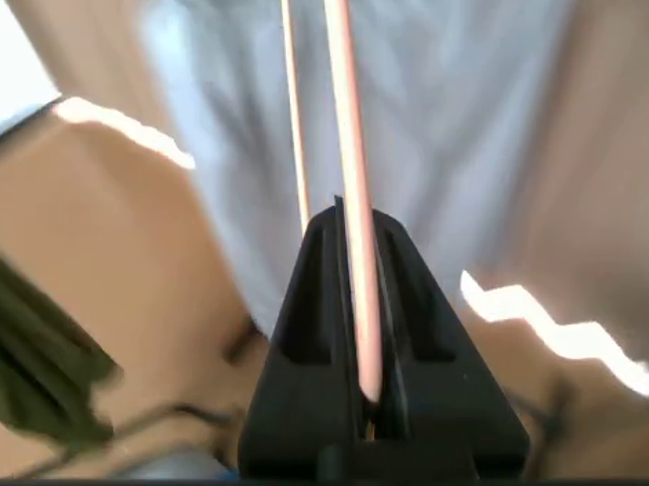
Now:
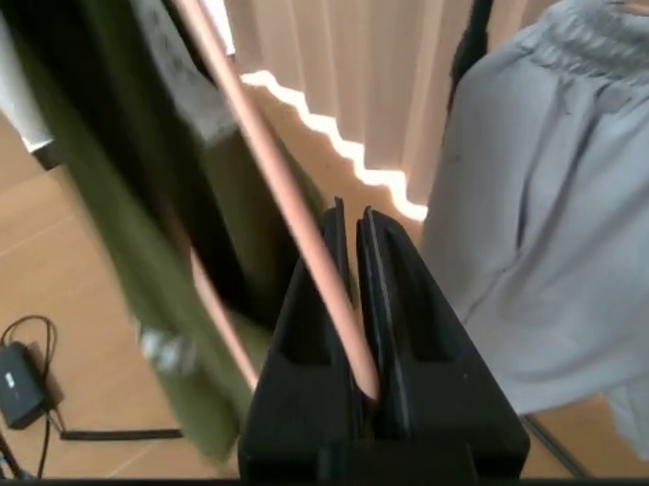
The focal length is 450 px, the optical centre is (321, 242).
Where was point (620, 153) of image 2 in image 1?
[257, 49]
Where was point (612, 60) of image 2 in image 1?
out of view
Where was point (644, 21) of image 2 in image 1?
out of view
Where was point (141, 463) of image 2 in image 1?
out of view
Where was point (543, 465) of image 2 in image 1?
hidden
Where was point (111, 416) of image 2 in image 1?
out of view
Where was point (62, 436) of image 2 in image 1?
out of view
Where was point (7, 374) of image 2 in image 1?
out of view
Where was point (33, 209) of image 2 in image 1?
out of view
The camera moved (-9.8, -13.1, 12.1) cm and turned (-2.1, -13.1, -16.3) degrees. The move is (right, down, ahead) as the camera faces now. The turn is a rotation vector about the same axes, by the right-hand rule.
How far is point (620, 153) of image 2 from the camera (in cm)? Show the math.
Match in image 1: (257, 49)
Lens distortion: small
Corrected for the turn = (257, 49) rotated by (2.1, 13.1, 16.3) degrees = (419, 32)
Parallax in x = 419 − 620 = -201 px
Pixels from centre = 419 − 321 = 98 px
Depth = (focal length × move right − pixels from centre × move ahead) ÷ parallax = (450 × (-9.8) − 98 × 12.1) ÷ (-201) = (-4410 − 1185.8) ÷ (-201) = -5595.8 ÷ (-201) = 27.8 cm
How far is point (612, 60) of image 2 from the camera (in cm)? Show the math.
Match in image 1: out of view, so can't triangulate
Depth ≈ 23.3 cm
